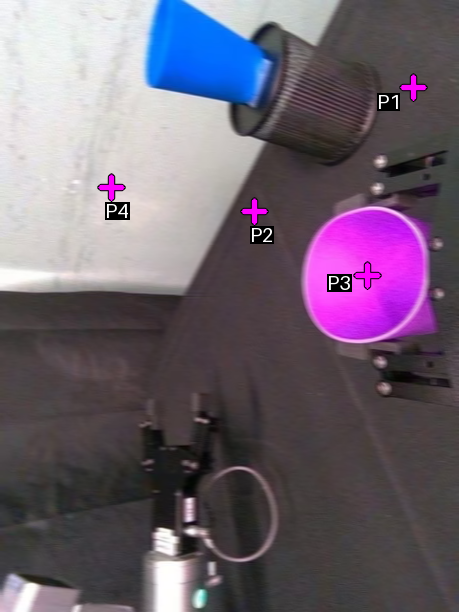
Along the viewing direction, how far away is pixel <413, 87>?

About 28.4 cm from the camera.

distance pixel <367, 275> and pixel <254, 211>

~33.5 cm

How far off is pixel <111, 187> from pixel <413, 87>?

They're about 64.7 cm apart.

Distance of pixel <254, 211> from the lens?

Pixel <254, 211> sits about 48.5 cm away.

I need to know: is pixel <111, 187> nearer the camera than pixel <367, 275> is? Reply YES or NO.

NO

